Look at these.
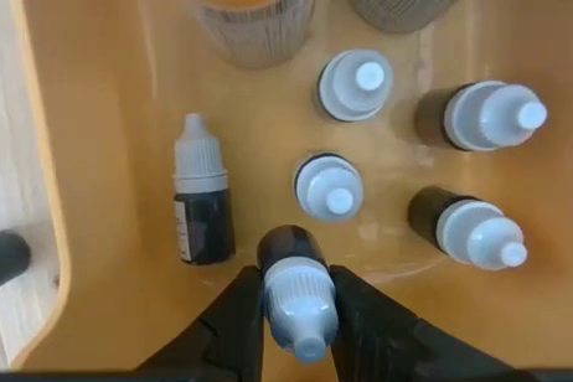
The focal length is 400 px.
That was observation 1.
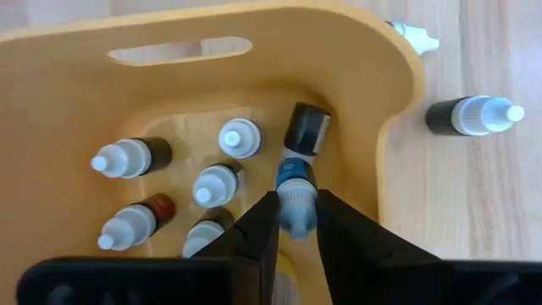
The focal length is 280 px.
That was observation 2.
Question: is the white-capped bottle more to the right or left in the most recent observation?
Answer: left

